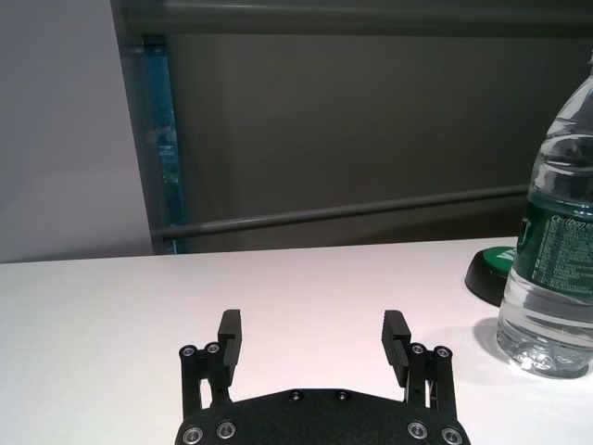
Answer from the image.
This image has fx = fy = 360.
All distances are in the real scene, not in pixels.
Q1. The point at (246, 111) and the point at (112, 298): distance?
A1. 53.5 centimeters.

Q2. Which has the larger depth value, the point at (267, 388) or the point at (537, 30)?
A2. The point at (537, 30).

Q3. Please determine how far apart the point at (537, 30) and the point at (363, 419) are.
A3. 84.3 centimeters.

